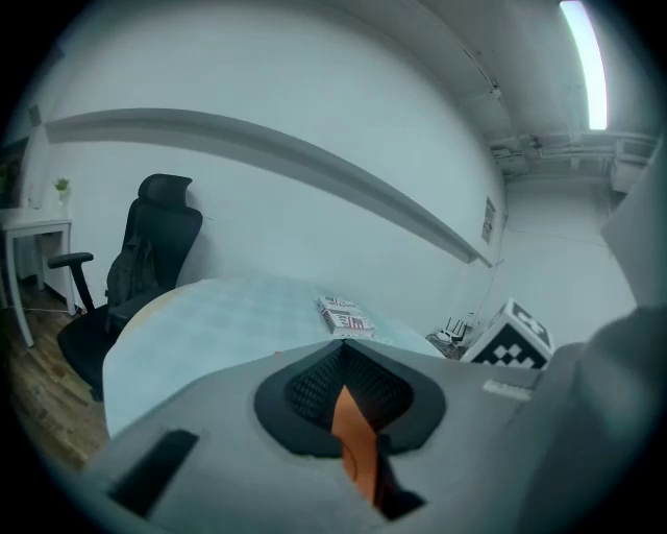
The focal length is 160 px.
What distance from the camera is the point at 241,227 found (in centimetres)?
78.9

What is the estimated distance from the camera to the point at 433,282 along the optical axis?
1444mm

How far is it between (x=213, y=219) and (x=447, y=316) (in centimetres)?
248.5

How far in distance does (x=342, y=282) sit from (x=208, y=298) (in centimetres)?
78.7

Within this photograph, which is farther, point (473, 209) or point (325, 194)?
point (473, 209)

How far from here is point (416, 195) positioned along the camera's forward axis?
3.187 feet

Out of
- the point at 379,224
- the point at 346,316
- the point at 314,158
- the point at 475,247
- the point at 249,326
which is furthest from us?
the point at 475,247

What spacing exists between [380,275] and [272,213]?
2.865 ft

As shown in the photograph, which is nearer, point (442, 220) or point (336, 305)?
point (336, 305)

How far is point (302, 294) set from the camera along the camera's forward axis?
30.49 inches

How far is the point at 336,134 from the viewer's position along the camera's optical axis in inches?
27.89

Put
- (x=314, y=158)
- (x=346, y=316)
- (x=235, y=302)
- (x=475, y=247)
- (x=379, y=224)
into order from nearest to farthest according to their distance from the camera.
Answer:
(x=235, y=302)
(x=346, y=316)
(x=314, y=158)
(x=379, y=224)
(x=475, y=247)

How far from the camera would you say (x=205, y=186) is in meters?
0.669

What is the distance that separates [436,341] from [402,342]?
1.401m

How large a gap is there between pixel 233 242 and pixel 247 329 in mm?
603

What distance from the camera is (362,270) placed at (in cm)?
111.0

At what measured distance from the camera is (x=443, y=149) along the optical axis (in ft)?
3.291

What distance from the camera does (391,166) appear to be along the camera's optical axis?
0.861 m

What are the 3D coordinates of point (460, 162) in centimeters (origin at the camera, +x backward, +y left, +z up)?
(-110.5, -118.4, 98.5)

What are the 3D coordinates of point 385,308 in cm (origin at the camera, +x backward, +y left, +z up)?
(-126.3, -41.4, -36.0)

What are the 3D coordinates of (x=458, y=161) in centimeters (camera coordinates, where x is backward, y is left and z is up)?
(-109.3, -114.6, 97.9)

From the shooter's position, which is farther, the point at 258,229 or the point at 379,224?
the point at 379,224

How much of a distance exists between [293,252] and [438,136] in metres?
1.506
